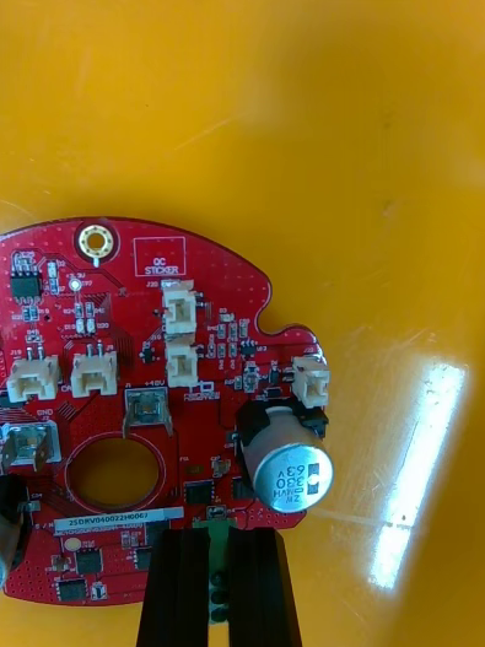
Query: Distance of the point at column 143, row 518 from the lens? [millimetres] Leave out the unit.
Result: 108
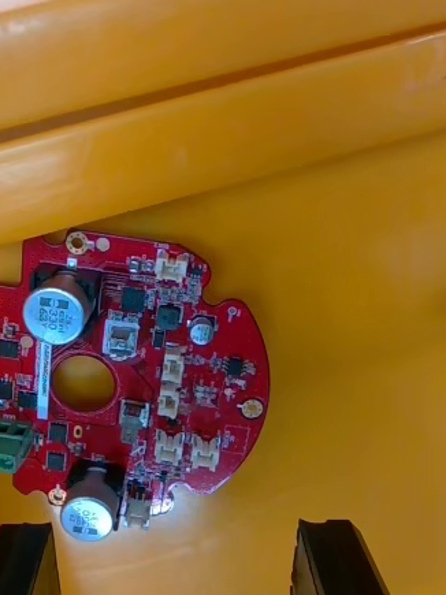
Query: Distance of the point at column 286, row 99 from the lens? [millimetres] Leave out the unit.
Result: 83
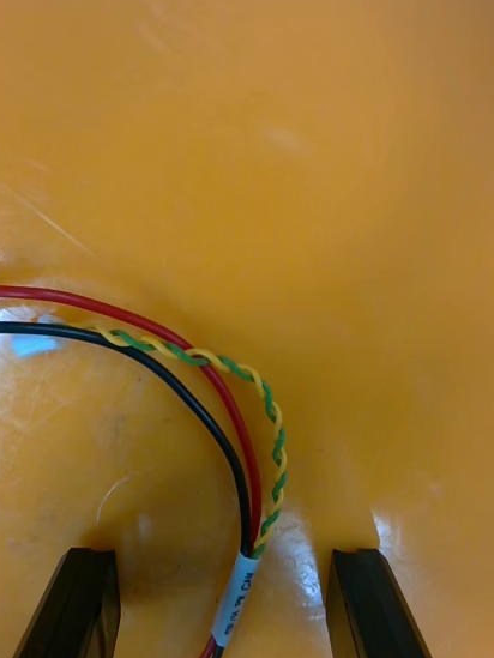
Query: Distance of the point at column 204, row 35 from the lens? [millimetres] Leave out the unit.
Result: 72
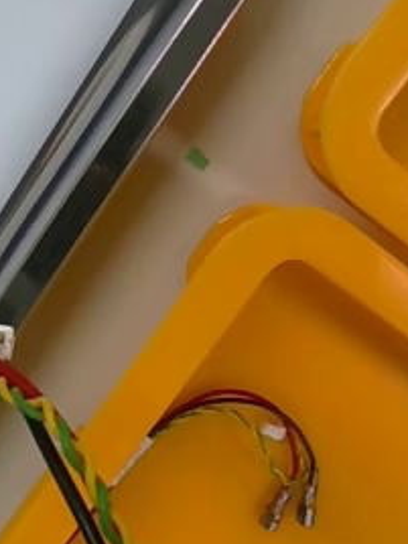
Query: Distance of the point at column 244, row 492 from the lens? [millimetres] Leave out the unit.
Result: 301
